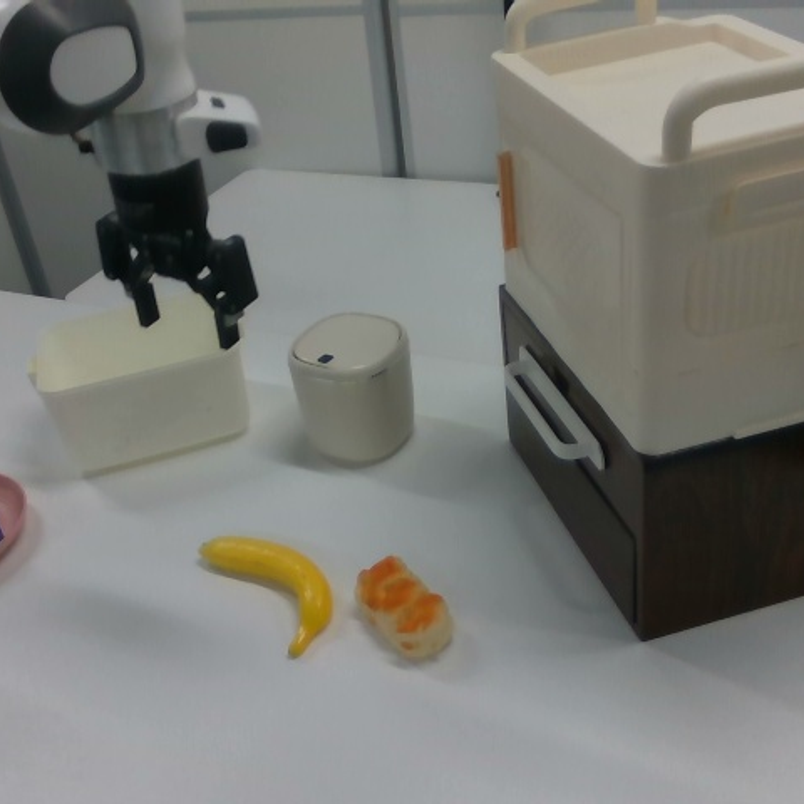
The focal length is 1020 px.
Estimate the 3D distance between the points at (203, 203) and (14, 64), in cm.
21.0
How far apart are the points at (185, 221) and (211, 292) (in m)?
0.065
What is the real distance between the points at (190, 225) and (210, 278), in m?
0.053
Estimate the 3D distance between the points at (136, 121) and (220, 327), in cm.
19.1
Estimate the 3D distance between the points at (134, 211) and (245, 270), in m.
0.100
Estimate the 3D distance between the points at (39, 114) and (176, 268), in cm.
20.1
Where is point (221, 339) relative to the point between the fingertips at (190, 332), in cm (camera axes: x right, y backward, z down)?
3.4, 3.5, 0.8
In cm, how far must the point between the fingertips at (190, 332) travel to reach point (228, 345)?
4.9
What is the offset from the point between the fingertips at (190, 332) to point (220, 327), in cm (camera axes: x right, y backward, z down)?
3.3, 4.2, -0.1
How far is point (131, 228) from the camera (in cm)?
82.1
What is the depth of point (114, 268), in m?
0.900
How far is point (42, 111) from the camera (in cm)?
67.2
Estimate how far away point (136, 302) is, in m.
0.912
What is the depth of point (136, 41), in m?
0.709
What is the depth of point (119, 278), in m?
0.912
